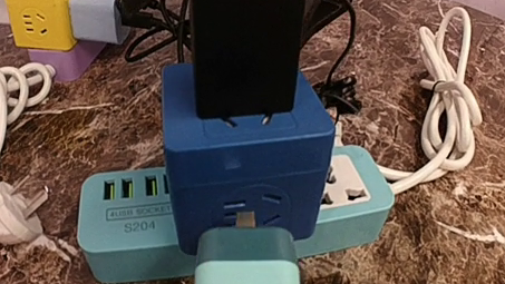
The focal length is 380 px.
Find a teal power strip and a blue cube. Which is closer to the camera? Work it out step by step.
Teal power strip: at (127, 236), depth ≈ 16.2 cm
Blue cube: at (258, 164), depth ≈ 12.8 cm
Depths: 12.8 < 16.2
Closer to the camera: blue cube
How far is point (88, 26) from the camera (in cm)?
27.8
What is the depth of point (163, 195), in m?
0.18
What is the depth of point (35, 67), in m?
0.28
